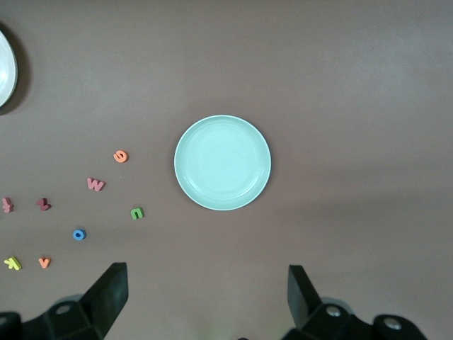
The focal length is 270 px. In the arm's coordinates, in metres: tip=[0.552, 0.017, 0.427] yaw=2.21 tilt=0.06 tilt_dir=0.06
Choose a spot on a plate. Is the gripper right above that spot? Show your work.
Plate: at (222, 155)
Spot straight below the gripper: (228, 165)
Error right in the image ≈ -0.011 m
Error up in the image ≈ 0.022 m
Image right, in the arm's axes = (cos(yaw), sin(yaw)) = (cos(2.21), sin(2.21)) = (-0.597, 0.803)
Image up, in the arm's axes = (-sin(yaw), cos(yaw)) = (-0.803, -0.597)
Move = error right × image right + error up × image up = -0.011 × (-0.597, 0.803) + 0.022 × (-0.803, -0.597) = (-0.011, -0.022) m
Goal = tip + move = (0.552, 0.017) + (-0.011, -0.022) = (0.541, -0.005) m
Distance to move = √((-0.011)² + (-0.022)²) = 0.025 m
Lined up (within 0.02 m)? 0.025 ≥ 0.02, so no
